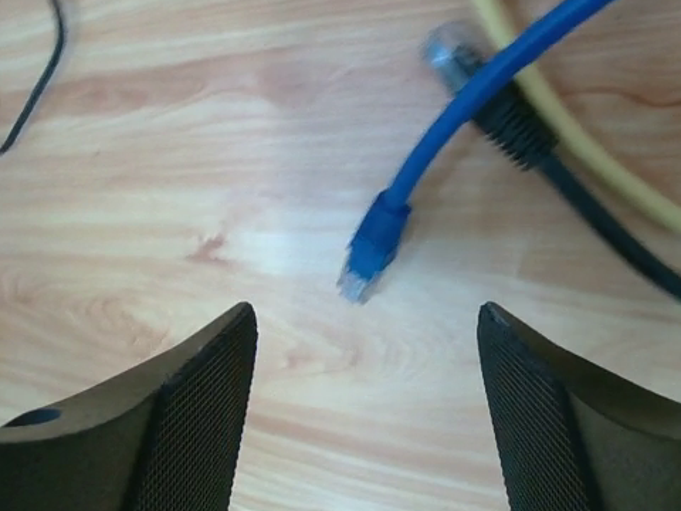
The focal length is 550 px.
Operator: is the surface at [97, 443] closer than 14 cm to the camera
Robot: yes
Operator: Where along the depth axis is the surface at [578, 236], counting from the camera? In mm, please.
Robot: 146 mm
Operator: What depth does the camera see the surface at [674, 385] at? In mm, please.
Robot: 147 mm
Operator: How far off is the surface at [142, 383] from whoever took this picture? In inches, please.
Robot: 4 in
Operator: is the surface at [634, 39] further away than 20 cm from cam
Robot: no
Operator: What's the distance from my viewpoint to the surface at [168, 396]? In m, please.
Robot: 0.09 m
